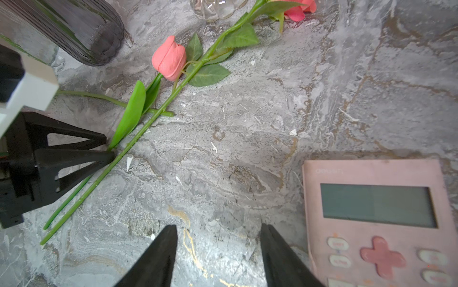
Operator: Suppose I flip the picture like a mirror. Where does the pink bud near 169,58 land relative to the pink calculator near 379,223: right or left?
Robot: right
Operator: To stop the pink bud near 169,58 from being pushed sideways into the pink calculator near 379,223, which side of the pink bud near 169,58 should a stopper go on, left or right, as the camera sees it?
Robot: right
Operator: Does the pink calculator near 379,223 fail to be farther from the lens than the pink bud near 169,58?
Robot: yes
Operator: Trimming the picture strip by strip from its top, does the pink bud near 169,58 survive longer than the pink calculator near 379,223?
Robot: no
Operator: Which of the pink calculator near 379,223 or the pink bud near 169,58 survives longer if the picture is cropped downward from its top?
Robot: the pink calculator
